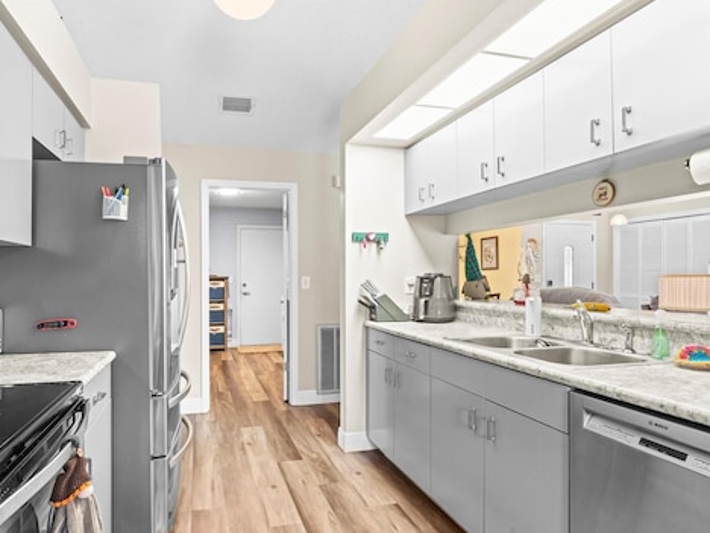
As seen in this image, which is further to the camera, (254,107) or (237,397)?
(237,397)

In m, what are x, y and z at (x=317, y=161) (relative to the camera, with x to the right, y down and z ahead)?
(-0.39, -1.05, 4.83)

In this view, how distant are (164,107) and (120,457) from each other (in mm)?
2622

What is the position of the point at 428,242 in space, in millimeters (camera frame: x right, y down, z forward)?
(535, -175, 3600)

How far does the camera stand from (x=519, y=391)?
1.77 m

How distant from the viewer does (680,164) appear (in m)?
1.95

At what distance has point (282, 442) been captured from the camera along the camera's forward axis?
3.47 meters

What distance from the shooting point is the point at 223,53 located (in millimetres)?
2809

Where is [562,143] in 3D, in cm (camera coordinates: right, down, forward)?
(88, -53, 215)

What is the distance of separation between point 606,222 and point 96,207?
231 centimetres

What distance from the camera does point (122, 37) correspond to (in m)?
2.56

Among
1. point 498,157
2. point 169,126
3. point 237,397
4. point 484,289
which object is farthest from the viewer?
point 237,397

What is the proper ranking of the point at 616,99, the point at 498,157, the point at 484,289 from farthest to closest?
1. the point at 484,289
2. the point at 498,157
3. the point at 616,99

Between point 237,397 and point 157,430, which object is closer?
point 157,430

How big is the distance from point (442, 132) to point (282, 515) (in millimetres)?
2421

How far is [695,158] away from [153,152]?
276cm

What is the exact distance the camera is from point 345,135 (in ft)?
11.3

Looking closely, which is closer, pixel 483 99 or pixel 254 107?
pixel 483 99

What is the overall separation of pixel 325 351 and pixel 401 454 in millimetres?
2049

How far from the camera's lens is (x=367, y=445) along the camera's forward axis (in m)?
3.39

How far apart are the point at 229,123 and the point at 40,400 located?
10.3 ft

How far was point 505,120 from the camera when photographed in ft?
8.25

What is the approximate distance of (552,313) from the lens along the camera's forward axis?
251 centimetres
